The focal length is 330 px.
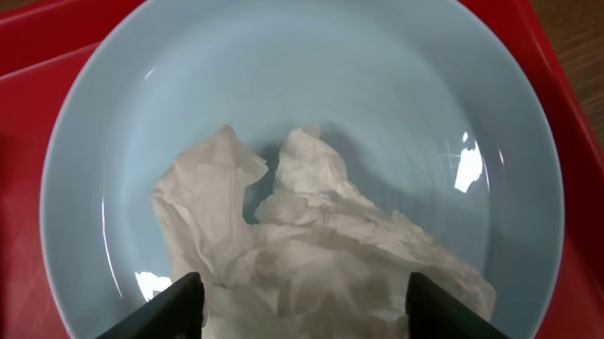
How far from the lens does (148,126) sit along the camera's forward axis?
133 millimetres

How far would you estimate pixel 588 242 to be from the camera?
137mm

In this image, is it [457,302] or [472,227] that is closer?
[457,302]

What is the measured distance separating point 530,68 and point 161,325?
0.531 feet

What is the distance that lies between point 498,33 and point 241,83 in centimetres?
11.5

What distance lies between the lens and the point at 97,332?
111 mm

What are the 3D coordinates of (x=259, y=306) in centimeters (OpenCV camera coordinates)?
(-1.2, 3.9, 9.3)

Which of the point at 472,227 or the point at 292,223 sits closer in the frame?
the point at 292,223

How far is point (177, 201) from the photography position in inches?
4.09

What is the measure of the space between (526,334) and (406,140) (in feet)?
0.275

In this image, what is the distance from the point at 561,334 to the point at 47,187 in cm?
21.0

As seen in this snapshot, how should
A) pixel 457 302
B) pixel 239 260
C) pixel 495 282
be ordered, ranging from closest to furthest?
pixel 457 302, pixel 239 260, pixel 495 282

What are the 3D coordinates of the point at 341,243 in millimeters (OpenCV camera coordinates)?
(12, 22, 98)

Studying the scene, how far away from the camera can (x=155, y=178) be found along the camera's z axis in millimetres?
133

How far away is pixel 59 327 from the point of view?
0.419 feet

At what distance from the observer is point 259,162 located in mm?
115

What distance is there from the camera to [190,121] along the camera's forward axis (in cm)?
13.6

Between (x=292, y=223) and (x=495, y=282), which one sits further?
(x=495, y=282)

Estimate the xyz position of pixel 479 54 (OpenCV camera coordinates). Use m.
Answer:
(0.074, -0.048, 0.137)

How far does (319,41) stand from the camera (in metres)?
0.143

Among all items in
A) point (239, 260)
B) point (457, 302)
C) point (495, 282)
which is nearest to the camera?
point (457, 302)

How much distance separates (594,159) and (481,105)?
4.8cm

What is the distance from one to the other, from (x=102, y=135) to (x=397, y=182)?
11.8 cm
